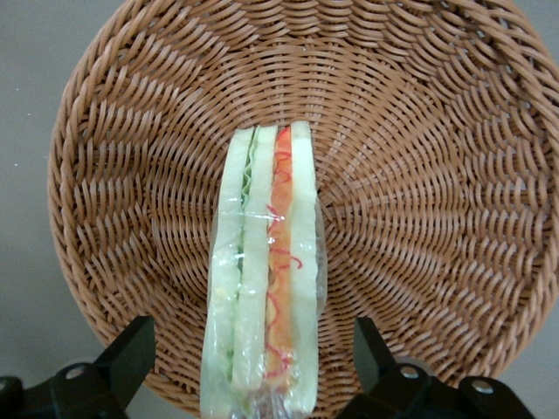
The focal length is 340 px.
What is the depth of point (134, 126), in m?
0.21
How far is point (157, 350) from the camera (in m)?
0.23
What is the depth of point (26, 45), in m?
0.23
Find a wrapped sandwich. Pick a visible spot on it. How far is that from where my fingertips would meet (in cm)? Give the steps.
Where the fingertips would meet: at (256, 322), depth ≈ 16.3 cm
Wrapped sandwich: at (263, 263), depth ≈ 15.4 cm
Ahead = object depth − fingertip depth = 15.4 − 16.3 = -0.9 cm
Right of the fingertips ≈ 0.4 cm
Down from the fingertips ≈ -3.0 cm
Straight-line distance = √(ahead² + right² + down²) = √((-0.9)² + 0.4² + (-3.0)²) = 3.2 cm
